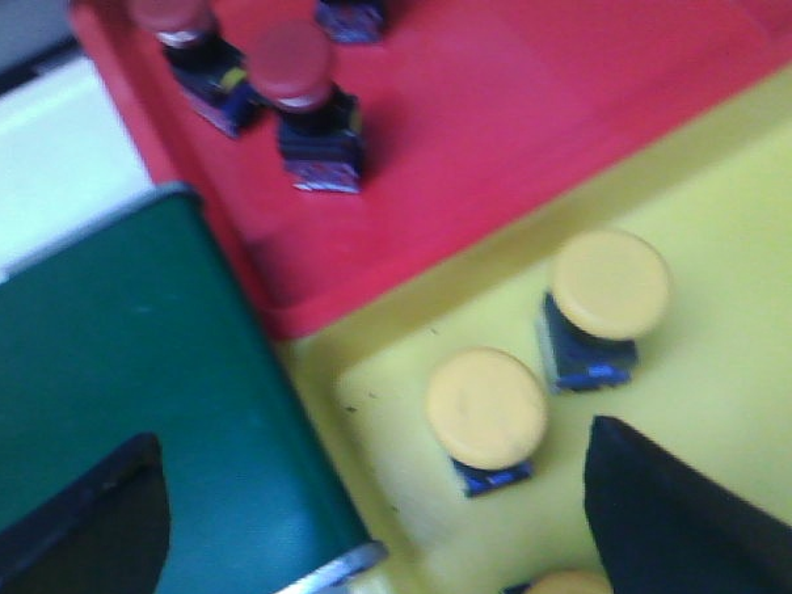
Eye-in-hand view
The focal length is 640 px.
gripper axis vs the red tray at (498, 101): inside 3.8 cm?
No.
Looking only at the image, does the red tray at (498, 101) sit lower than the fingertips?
No.
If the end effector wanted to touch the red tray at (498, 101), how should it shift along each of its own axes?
6.3 cm right, 4.9 cm up and 25.3 cm forward.
